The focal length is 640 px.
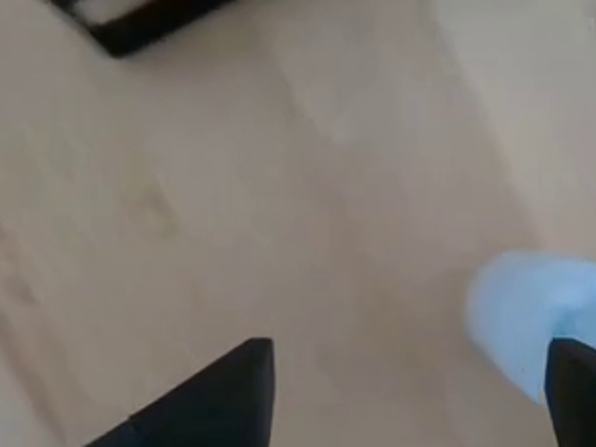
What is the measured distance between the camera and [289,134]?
18.5 centimetres

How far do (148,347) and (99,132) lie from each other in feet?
0.21

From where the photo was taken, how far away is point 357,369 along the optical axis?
0.18m

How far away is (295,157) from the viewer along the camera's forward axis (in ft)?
0.61

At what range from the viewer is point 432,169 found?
18.2cm

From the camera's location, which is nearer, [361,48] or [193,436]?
[193,436]

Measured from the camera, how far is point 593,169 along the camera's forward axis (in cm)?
17.7

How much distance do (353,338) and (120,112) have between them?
95 millimetres

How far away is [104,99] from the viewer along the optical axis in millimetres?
191

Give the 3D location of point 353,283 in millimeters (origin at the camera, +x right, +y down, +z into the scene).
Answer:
(17, 18, 185)

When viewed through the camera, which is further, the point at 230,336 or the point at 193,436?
the point at 230,336

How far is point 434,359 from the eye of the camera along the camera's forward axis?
0.18m

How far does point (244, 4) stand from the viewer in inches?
7.34

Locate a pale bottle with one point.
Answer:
[567,318]

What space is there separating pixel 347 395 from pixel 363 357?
12mm

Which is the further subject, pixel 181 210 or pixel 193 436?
pixel 181 210

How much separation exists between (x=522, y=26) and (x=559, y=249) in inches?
2.58

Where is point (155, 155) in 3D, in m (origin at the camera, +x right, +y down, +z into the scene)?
(-0.041, -0.019, 0.190)
